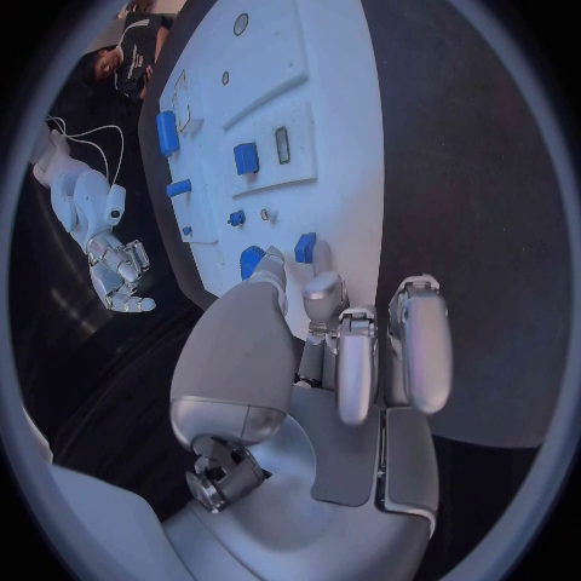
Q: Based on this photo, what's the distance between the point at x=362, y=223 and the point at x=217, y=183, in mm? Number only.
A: 190
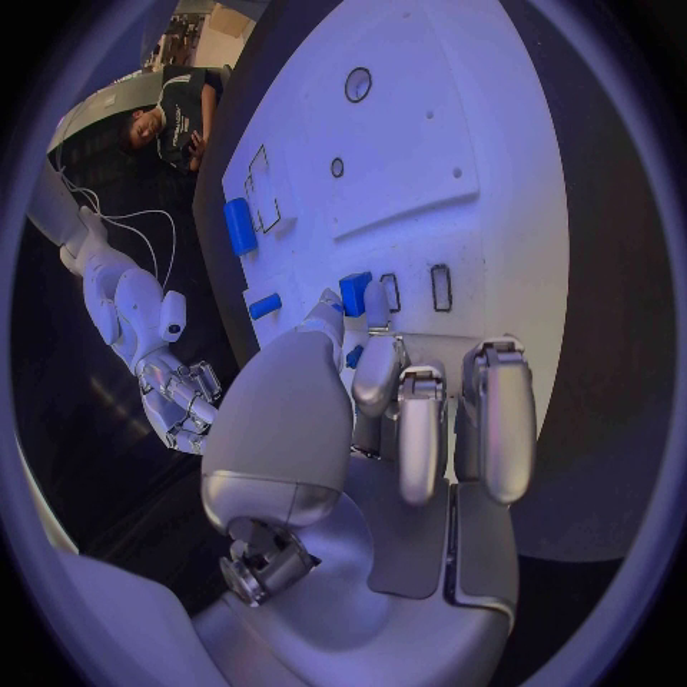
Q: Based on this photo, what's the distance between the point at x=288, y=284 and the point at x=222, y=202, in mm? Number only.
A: 249
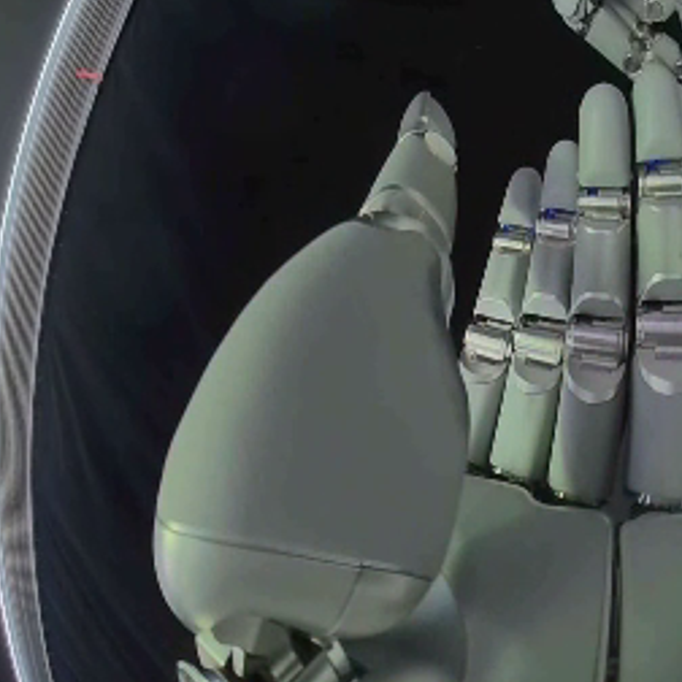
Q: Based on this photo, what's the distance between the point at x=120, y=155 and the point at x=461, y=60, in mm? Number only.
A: 892
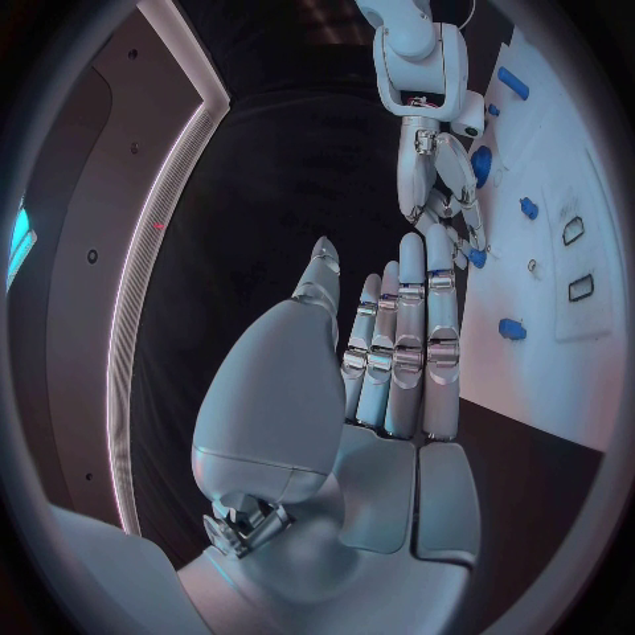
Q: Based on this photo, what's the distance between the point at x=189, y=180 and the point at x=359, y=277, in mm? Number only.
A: 1282
